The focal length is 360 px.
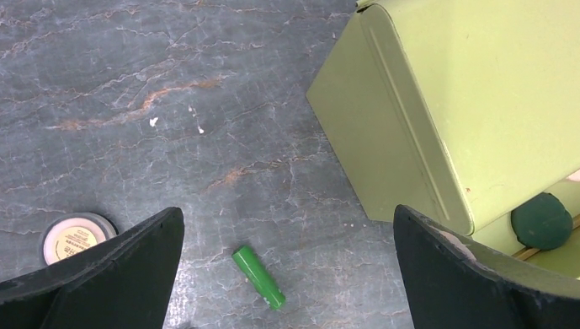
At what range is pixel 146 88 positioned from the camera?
370 mm

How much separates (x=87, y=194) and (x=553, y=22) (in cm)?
39.5

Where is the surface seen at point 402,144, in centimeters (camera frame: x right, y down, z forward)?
(7.5, -1.3, 24.3)

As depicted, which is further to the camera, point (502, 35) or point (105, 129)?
point (105, 129)

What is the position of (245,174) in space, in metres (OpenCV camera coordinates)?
(-0.046, 0.010, 0.374)

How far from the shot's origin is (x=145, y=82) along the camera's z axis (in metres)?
0.371

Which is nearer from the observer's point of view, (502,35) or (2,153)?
(502,35)

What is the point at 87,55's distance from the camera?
1.201 feet

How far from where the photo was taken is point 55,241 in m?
0.319

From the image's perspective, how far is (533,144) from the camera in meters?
0.215

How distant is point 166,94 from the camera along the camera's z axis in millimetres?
372

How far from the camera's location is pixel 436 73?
7.87 inches

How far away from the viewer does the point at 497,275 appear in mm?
78

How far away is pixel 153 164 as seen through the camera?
363mm

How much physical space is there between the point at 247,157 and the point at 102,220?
0.148 metres

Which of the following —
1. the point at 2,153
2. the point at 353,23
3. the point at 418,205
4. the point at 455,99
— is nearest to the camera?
the point at 455,99

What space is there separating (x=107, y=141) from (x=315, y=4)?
10.36 inches

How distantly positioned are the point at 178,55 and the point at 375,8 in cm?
24.3

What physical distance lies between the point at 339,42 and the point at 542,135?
143mm

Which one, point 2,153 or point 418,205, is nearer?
point 418,205

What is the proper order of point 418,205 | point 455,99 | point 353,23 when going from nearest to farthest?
point 455,99
point 353,23
point 418,205

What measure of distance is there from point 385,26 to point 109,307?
0.184 meters

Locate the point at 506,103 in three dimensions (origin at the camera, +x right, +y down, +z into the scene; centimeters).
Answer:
(12.5, -3.5, 21.0)
